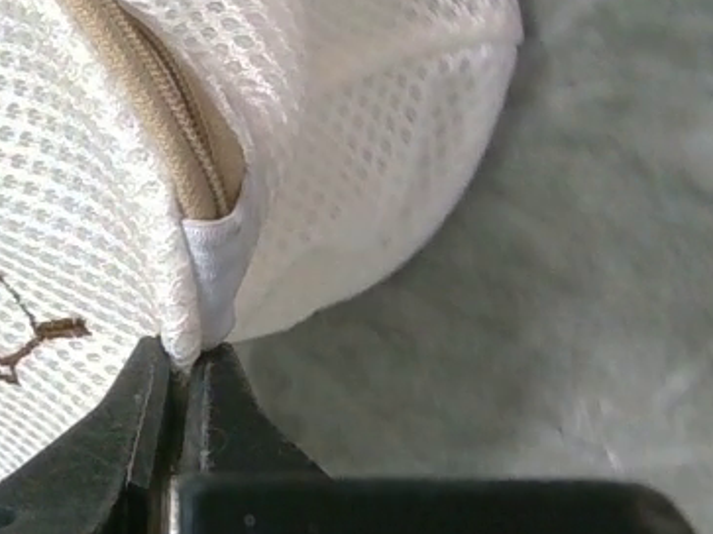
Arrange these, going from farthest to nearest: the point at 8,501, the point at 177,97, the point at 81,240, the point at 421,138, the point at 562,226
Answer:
the point at 562,226 → the point at 421,138 → the point at 81,240 → the point at 177,97 → the point at 8,501

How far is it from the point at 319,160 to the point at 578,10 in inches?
3.29

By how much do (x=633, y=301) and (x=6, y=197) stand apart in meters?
0.136

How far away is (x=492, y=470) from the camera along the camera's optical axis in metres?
0.220

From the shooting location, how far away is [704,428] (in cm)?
19.3

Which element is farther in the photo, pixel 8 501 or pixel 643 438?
pixel 643 438

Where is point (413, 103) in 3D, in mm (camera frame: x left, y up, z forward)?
(-11, 34, 178)

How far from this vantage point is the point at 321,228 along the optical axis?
161 mm

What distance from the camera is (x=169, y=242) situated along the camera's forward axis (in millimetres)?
124

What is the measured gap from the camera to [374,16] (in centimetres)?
16.8

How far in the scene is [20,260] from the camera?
15.9 cm

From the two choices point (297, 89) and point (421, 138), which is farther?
point (421, 138)

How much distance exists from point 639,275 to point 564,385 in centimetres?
3.1

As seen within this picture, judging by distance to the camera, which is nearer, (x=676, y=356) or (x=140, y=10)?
(x=140, y=10)

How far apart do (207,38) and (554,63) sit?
0.101 metres

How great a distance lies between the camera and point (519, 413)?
8.46 inches

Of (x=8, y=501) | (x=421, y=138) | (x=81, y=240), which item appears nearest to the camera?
(x=8, y=501)

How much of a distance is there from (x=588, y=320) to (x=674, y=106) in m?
0.050

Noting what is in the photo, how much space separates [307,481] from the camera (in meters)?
0.034

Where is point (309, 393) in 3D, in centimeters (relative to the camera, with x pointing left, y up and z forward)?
(1.4, -3.7, 24.9)

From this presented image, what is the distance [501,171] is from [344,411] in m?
0.080

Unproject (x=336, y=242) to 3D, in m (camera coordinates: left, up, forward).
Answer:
(0.004, 0.005, 0.169)

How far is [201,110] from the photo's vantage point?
0.418ft
